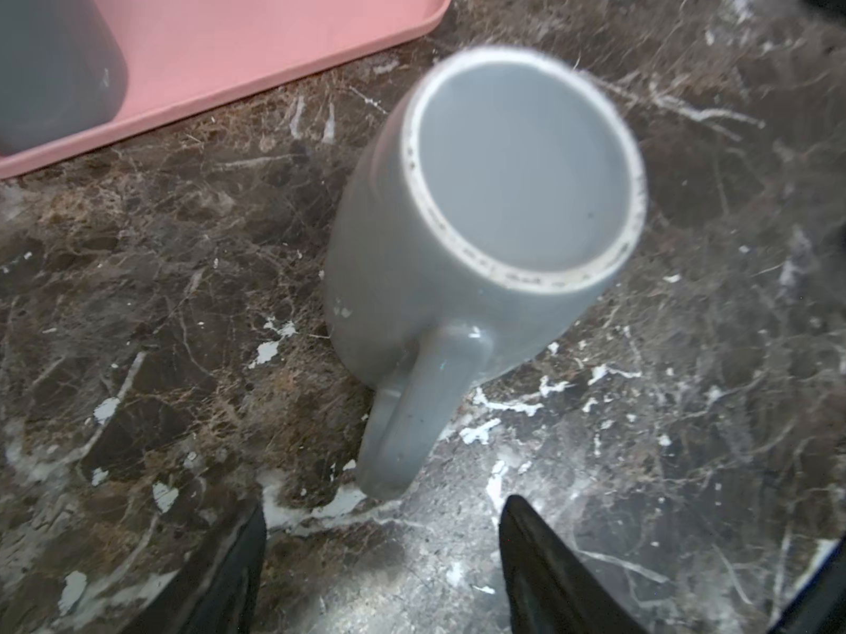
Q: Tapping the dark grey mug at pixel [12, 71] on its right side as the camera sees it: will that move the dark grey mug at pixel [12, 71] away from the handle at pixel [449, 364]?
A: yes
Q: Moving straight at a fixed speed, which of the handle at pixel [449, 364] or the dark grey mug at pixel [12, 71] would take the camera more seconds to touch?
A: the dark grey mug
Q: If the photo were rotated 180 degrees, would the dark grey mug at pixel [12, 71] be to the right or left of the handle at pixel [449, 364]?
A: right
